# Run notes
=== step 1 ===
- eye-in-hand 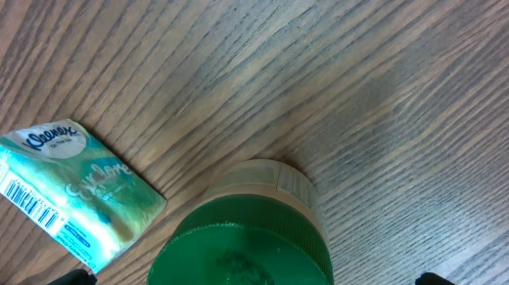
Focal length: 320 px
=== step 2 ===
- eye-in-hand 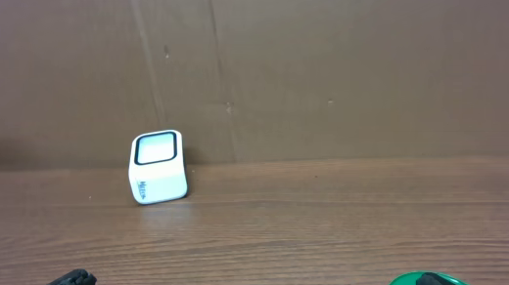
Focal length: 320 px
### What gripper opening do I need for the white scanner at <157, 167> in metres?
0.090

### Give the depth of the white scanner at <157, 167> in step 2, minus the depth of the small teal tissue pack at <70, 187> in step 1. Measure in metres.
0.373

